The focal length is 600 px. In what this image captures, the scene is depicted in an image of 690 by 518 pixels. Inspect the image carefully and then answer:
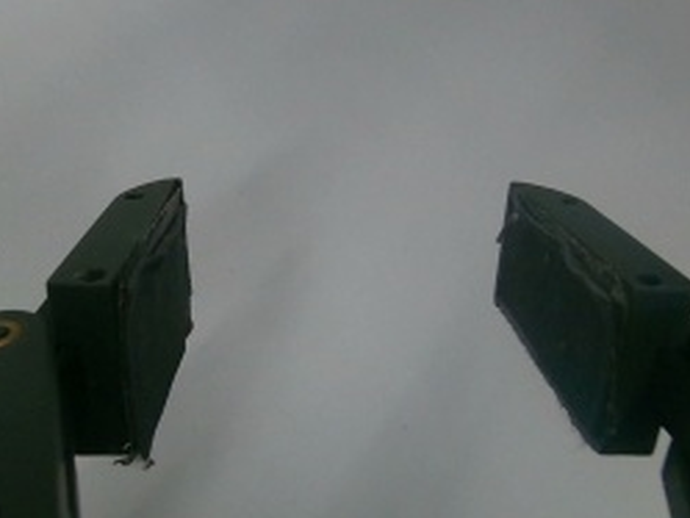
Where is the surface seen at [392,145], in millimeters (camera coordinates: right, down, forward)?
(15, -36, 191)

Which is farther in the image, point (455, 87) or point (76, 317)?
point (455, 87)

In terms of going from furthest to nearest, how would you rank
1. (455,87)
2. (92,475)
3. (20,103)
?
(455,87), (20,103), (92,475)

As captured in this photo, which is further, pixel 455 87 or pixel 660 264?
pixel 455 87

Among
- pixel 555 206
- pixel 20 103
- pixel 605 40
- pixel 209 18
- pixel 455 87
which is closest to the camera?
pixel 555 206

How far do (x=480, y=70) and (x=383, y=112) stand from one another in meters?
0.044

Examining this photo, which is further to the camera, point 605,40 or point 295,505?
point 605,40

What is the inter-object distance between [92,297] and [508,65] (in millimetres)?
187

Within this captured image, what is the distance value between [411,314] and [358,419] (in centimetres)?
3.4

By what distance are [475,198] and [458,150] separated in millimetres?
17

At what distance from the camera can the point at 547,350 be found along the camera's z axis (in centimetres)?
9.9

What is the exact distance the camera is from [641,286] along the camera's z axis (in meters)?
0.079

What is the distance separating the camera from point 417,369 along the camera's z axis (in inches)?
6.65

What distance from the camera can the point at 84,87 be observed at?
166 mm

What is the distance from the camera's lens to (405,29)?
0.208 metres

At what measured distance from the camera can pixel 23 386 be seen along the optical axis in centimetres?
6.2

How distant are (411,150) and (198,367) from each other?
0.094 m

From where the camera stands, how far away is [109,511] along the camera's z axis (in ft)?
0.444

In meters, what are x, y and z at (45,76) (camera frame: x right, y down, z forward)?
(-0.086, -0.053, 0.164)

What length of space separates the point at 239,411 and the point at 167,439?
0.019 meters

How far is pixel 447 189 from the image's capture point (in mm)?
192

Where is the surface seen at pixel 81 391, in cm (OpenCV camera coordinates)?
(-3.3, 1.7, 7.3)

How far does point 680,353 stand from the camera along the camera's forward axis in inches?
3.17
